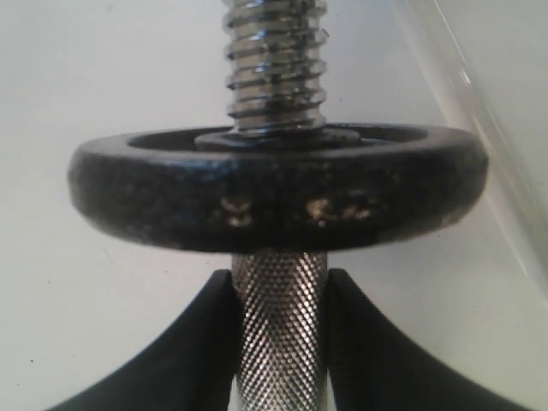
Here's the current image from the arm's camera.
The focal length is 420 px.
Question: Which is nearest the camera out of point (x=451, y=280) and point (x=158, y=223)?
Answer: point (x=158, y=223)

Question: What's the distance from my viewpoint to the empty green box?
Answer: I don't see the empty green box anywhere in the frame.

